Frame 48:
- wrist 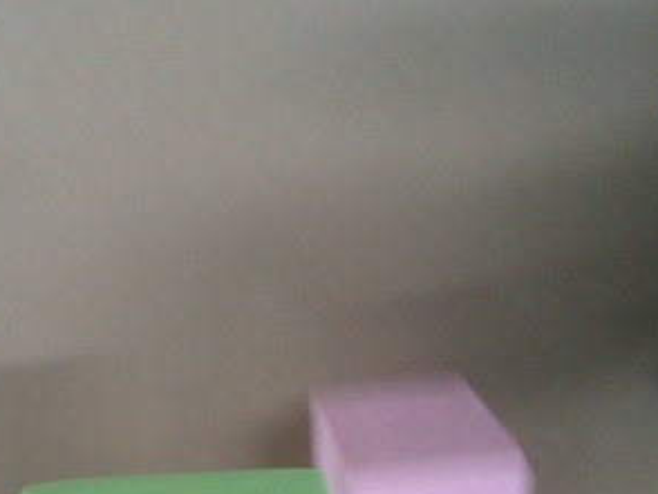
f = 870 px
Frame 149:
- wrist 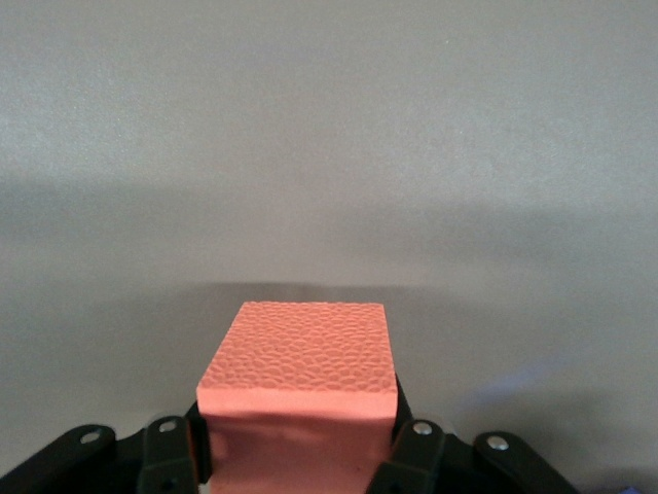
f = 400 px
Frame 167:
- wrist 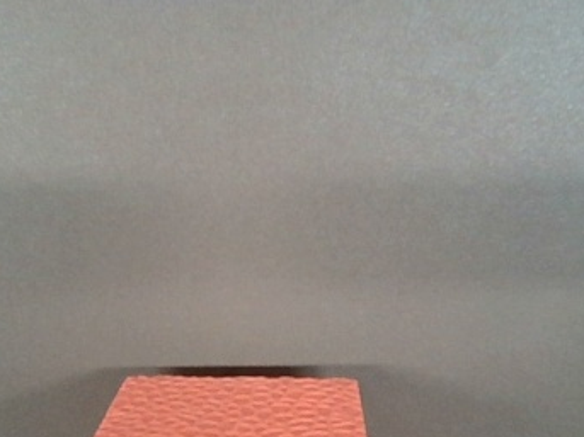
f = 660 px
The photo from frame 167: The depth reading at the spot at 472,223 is 179 millimetres.
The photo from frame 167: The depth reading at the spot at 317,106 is 173 millimetres.
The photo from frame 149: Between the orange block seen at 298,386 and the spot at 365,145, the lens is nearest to the orange block seen at 298,386.
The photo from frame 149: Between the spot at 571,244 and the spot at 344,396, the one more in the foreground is the spot at 344,396.
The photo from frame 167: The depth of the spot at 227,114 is 172 millimetres.
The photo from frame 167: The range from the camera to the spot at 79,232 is 171 millimetres.
